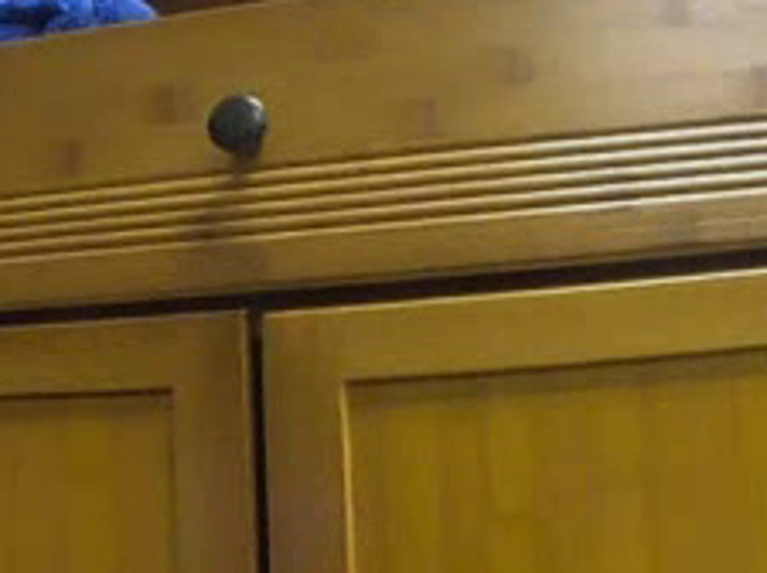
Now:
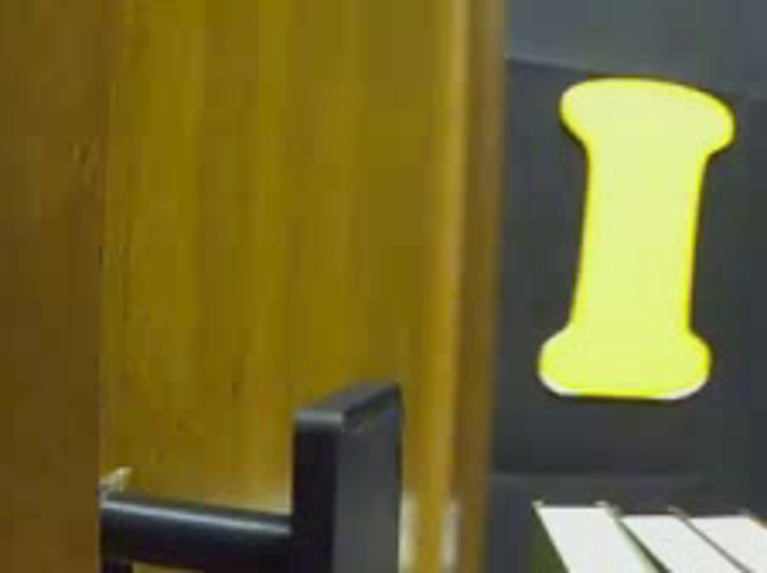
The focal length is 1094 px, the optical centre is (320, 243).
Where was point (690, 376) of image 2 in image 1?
out of view
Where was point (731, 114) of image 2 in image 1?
out of view
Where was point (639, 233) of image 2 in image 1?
out of view
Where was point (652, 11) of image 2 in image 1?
out of view
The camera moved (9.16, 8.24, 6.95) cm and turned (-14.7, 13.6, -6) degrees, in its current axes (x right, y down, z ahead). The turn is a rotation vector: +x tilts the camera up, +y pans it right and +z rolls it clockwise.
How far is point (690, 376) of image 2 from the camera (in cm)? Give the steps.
In image 1: out of view, so can't triangulate
Depth by eye: about 105.0 cm
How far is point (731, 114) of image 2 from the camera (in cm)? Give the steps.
In image 1: out of view, so can't triangulate
Depth by eye: about 103.1 cm
